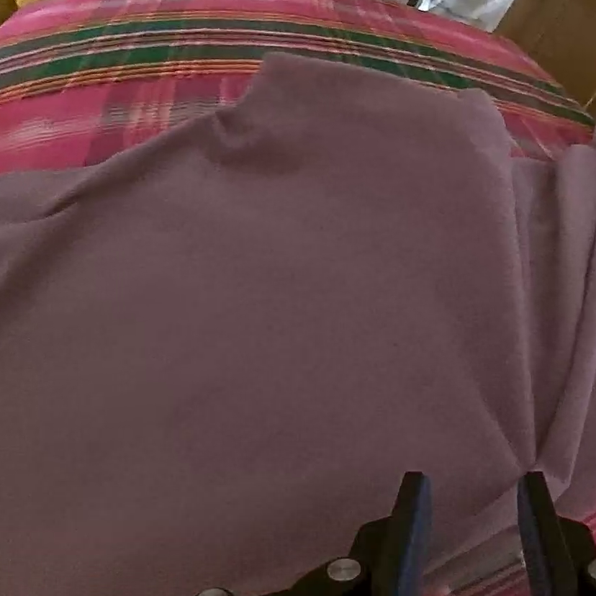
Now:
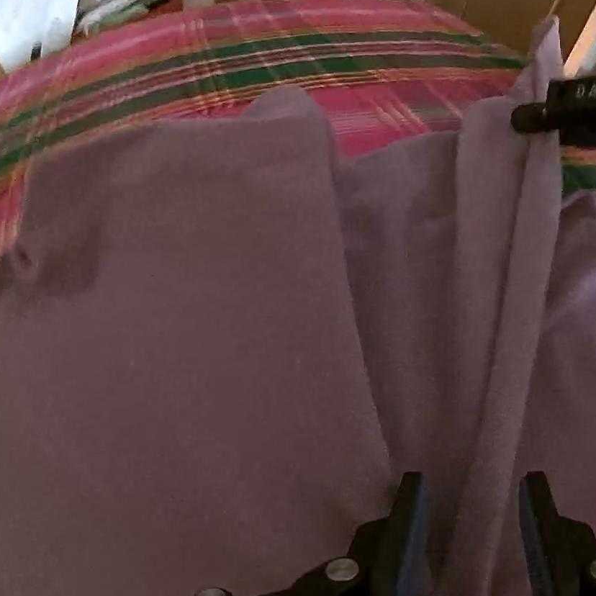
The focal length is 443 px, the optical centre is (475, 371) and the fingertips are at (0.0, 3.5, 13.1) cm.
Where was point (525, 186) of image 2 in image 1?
out of view
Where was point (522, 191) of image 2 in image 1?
out of view
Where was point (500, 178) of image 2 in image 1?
[590, 207]
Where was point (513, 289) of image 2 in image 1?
out of view
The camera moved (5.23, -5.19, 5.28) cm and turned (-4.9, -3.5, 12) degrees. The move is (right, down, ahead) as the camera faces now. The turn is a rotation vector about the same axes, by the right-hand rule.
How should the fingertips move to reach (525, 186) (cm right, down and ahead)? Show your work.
In image 1: out of view, so can't triangulate
Depth by eye ≈ 20.9 cm
Right of the camera ≈ 2.5 cm
Down from the camera ≈ -9.3 cm
From the fingertips = (right, down, depth) − fingertips = (2.5, -9.3, 20.9) − (0.0, 3.5, 13.1) = (2.5, -12.8, 7.8) cm
Would the fingertips close on that exact spot? no
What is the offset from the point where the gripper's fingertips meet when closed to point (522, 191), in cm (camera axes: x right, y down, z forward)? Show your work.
In image 1: out of view, so can't triangulate
Depth by eye ≈ 20.7 cm
Right of the camera ≈ 2.3 cm
Down from the camera ≈ -9.0 cm
From the fingertips = (right, down, depth) − fingertips = (2.3, -9.0, 20.7) − (0.0, 3.5, 13.1) = (2.3, -12.5, 7.6) cm
Would the fingertips close on that exact spot? no
